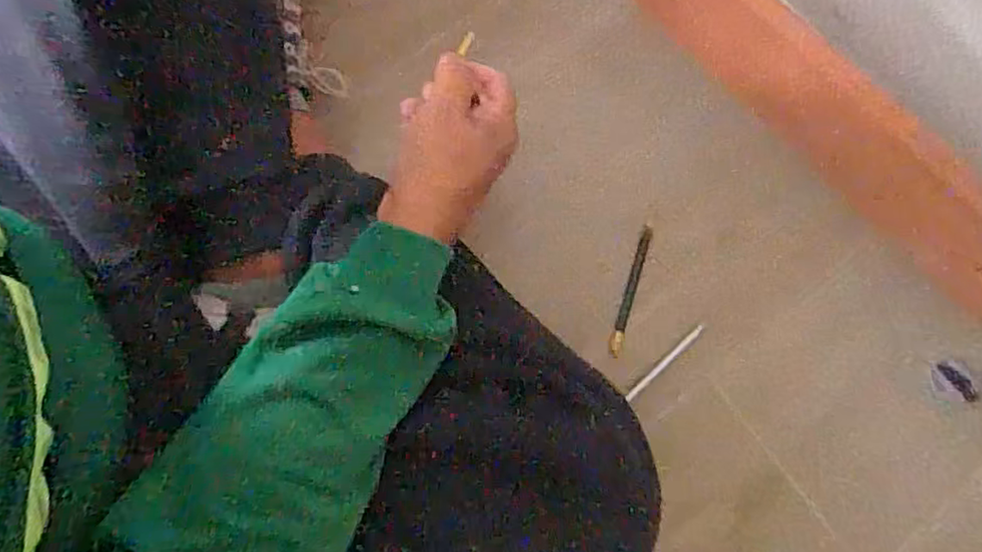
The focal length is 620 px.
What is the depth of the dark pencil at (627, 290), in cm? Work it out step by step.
Opposite edges: (648, 225), (611, 356)
Actual size across the line of sight ≈ 12.4 cm
Apparent size = √((648 - 611)² + (356 - 225)²) = 136 px
Depth = focal length × actual size / apparent size = 620 × 12.4 / 136 = 56.5 cm
